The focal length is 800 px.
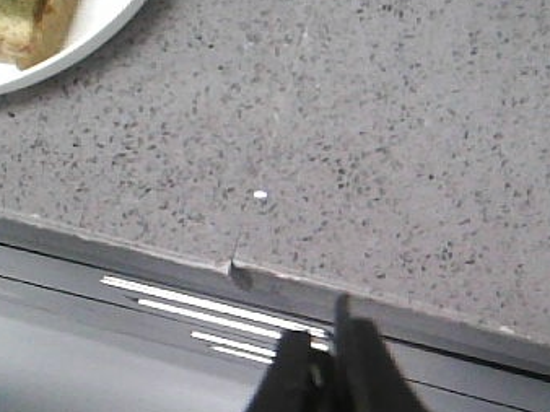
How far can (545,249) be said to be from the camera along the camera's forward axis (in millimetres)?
267

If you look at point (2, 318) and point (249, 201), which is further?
point (2, 318)

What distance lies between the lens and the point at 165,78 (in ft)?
1.011

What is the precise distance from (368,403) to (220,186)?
0.675 feet

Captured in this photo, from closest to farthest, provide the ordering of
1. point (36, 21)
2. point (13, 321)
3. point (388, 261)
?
point (388, 261) < point (36, 21) < point (13, 321)

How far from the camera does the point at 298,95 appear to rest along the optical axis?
0.978 ft

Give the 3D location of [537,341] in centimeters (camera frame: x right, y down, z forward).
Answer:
(8.5, 4.4, 25.8)

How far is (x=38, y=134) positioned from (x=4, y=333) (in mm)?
1053

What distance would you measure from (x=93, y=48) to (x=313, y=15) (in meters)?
0.084

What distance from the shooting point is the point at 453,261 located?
0.270 m

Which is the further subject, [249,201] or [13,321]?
[13,321]

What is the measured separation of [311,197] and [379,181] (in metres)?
0.025

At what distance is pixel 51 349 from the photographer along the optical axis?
1.266 meters

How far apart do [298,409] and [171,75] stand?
234 millimetres

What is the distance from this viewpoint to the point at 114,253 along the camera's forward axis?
0.306 m

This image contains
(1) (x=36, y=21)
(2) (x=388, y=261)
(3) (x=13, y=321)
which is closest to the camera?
(2) (x=388, y=261)

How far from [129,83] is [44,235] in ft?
0.217

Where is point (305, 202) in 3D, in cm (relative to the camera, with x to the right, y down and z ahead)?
(1.1, -0.1, 28.5)

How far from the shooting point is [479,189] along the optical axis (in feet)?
0.907

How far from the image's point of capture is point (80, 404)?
1.239 m

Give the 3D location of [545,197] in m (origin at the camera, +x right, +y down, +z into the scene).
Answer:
(0.093, -0.003, 0.272)

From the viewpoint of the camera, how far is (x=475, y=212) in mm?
274

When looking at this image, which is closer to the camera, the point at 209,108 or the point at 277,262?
the point at 277,262
